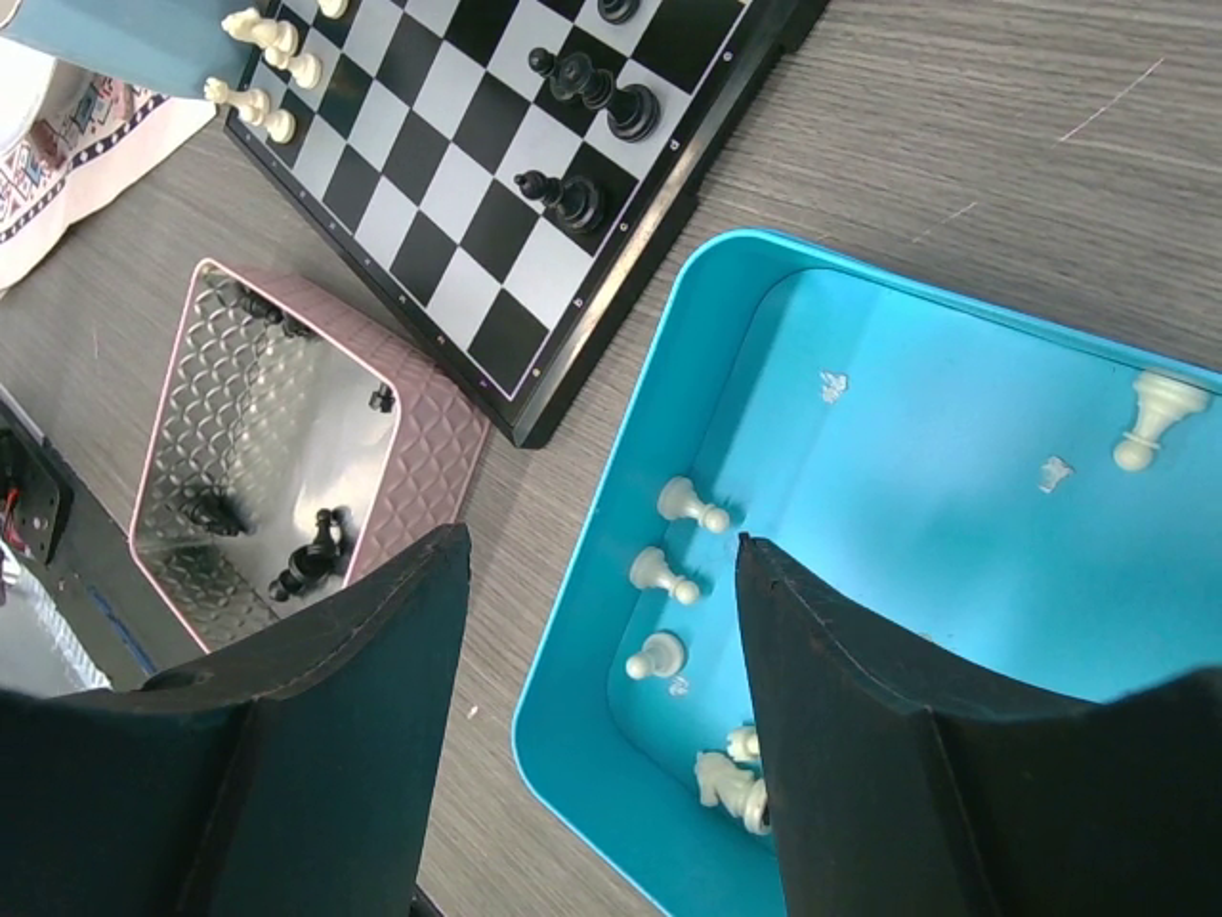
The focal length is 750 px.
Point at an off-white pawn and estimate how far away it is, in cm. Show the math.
Location: (680, 501)
Endpoints: (664, 487), (714, 531)
Size in pixels = √((714 - 664)² + (531 - 487)²) = 67 px
Physical size ≈ 2.2 cm
Distance = focal length · physical size / size in pixels = 750 · 2.2 / 67 = 24.6 cm
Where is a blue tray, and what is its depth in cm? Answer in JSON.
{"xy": [871, 415], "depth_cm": 23.1}
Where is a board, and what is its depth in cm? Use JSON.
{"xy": [422, 123], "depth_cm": 32.1}
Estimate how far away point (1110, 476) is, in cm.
19.6
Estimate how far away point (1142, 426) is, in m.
0.185
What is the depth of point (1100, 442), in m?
0.197
